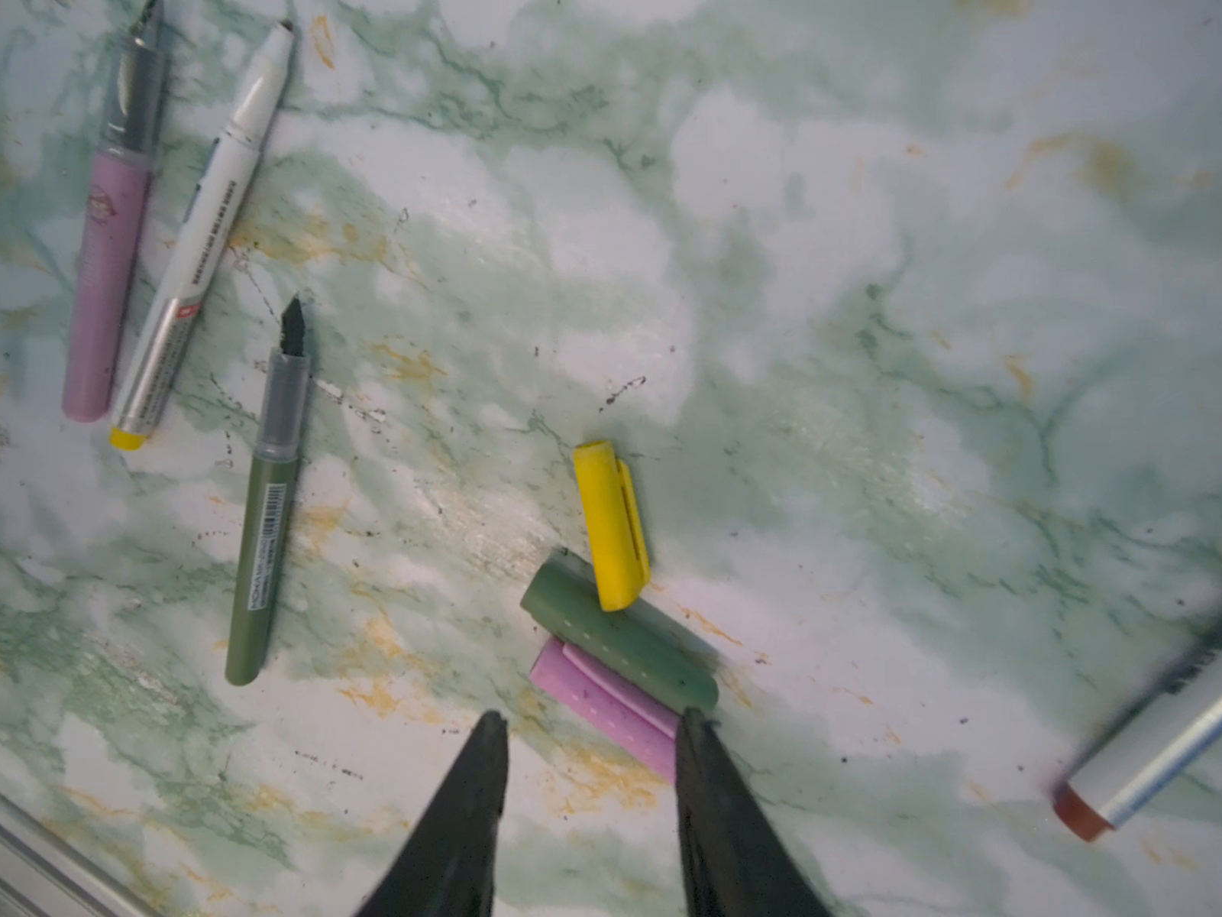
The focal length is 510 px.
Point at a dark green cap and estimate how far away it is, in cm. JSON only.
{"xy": [615, 643], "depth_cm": 13.7}
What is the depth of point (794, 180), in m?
0.118
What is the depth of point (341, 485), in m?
0.159
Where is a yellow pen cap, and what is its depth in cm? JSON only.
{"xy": [612, 525], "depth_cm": 13.2}
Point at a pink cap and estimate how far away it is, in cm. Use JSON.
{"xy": [607, 699], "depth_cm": 14.1}
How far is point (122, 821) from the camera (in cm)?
21.1
